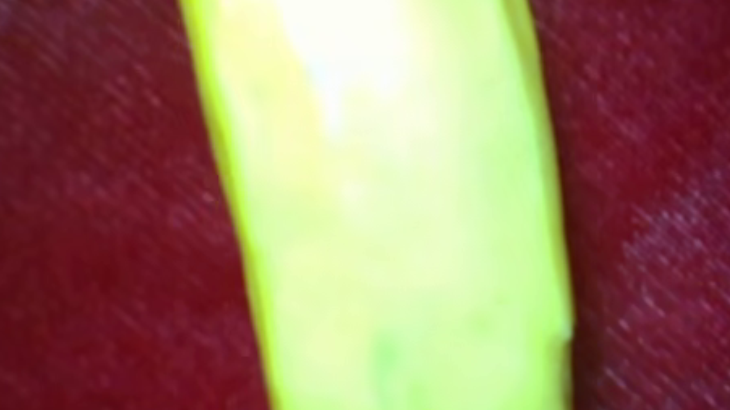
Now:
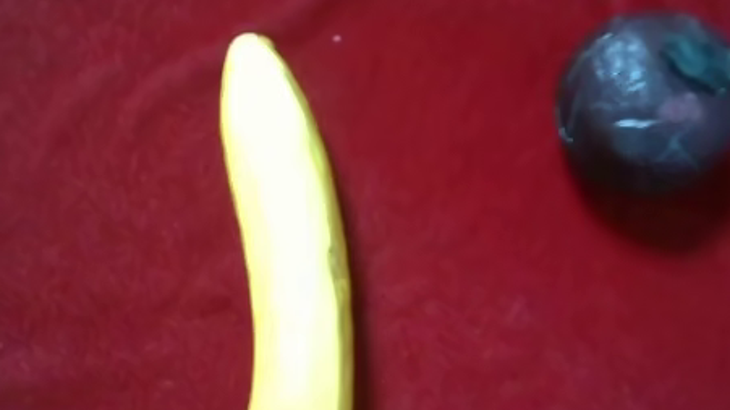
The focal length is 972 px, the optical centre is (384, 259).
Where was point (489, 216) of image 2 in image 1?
out of view
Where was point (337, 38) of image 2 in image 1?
out of view
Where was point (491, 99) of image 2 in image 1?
out of view
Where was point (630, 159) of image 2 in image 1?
out of view
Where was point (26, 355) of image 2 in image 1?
out of view
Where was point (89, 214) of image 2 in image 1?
out of view
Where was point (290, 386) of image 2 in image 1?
out of view
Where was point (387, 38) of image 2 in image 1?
out of view
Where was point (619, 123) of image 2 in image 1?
out of view
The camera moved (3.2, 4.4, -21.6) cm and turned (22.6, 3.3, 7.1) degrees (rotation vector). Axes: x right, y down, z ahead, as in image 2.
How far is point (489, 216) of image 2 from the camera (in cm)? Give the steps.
In image 1: out of view, so can't triangulate
Depth ≈ 34.1 cm
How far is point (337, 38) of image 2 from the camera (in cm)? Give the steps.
In image 1: out of view, so can't triangulate
Depth ≈ 35.3 cm
